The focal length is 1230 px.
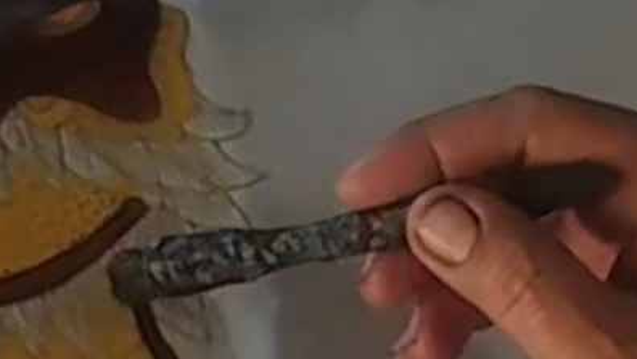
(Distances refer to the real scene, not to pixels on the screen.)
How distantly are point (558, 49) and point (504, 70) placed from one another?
32mm

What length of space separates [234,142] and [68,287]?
78 millimetres

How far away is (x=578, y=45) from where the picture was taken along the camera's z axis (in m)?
0.521

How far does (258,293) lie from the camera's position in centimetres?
38.9

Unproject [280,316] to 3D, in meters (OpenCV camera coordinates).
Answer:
(-0.012, 0.043, 0.385)

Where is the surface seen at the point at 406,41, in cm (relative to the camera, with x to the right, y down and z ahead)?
(3.5, -5.5, 48.9)

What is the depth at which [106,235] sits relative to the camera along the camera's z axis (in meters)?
0.395

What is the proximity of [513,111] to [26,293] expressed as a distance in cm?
16.5

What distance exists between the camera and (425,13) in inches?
19.34

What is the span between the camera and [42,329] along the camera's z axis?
372mm

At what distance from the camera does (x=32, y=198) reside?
1.300 ft

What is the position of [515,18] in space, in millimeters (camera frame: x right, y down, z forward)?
(82, -67, 512)

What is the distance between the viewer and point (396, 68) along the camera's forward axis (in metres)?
0.486

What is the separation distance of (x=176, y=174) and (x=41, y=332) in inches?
2.85

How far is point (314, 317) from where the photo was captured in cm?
38.7

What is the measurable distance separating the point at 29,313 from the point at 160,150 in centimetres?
7.5

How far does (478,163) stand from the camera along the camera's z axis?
0.998 ft
